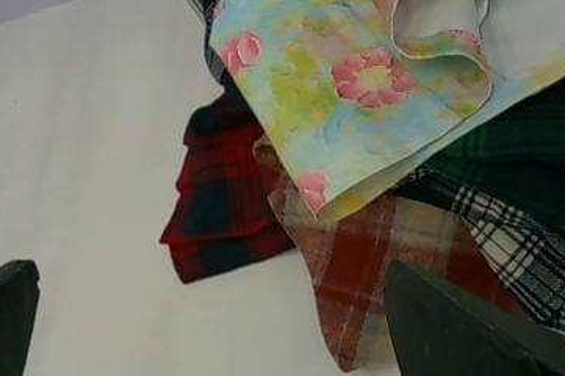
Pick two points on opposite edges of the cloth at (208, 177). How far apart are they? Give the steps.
Actual span ≈ 13.8 cm
Edges: (192, 115), (233, 268)
Span in the image = √((233 - 192)² + (268 - 115)²) = 158 px
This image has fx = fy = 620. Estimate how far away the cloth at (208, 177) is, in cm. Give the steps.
Depth = focal length · actual span / span in the image = 620 · 13.8 / 158 = 54.2 cm
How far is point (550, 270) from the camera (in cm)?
36.9
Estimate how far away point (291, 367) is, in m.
0.458
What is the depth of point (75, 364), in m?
0.553
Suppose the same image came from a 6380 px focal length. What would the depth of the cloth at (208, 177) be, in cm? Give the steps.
Depth = focal length · actual span / span in the image = 6380 · 13.8 / 158 = 557.2 cm
